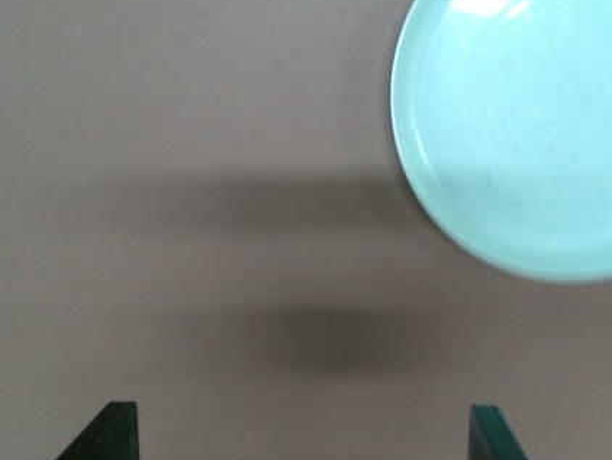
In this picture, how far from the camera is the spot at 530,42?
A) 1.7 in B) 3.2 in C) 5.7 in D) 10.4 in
D
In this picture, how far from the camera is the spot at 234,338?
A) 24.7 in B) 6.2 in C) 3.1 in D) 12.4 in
D
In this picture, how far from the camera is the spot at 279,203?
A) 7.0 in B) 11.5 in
B
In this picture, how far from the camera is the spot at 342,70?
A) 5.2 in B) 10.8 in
B
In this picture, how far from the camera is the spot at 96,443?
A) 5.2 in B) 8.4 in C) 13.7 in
A
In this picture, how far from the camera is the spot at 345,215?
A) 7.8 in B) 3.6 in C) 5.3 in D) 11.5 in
D
